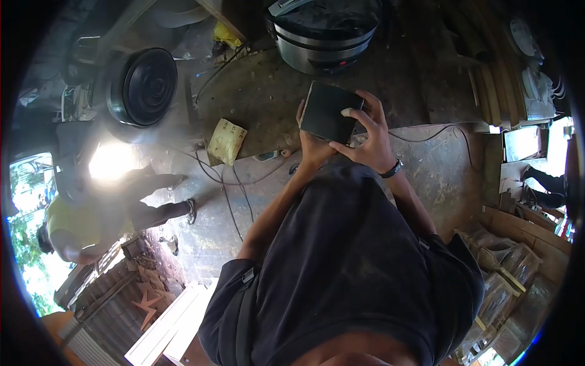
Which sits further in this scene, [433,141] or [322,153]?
[433,141]

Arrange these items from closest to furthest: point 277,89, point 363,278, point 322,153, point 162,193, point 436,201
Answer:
point 363,278
point 322,153
point 277,89
point 436,201
point 162,193

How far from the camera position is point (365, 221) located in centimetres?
29.5

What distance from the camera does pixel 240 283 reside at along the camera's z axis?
26.0 cm

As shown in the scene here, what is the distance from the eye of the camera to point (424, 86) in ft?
1.338

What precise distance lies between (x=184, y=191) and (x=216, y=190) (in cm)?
34.9

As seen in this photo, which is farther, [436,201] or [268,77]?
[436,201]

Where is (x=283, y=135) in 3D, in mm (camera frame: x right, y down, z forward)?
(-27, -118, 489)

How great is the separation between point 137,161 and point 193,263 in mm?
1549

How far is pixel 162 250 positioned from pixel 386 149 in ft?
8.334

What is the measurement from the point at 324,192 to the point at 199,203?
151.5 centimetres

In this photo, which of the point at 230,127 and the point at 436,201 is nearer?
the point at 230,127

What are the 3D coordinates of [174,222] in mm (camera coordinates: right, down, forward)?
(-1268, 445, 1658)

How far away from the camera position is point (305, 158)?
0.434m

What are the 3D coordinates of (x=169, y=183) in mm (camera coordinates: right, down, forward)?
(-1230, 30, 1565)

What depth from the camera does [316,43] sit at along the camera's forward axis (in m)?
0.262

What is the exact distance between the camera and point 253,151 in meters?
0.503

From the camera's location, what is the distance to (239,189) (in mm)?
1510

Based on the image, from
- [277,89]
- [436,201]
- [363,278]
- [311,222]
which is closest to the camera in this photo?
[363,278]

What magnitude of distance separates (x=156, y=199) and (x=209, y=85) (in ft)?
6.130

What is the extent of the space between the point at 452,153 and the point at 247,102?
5.904ft

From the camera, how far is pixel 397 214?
306 mm

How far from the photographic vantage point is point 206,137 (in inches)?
19.88
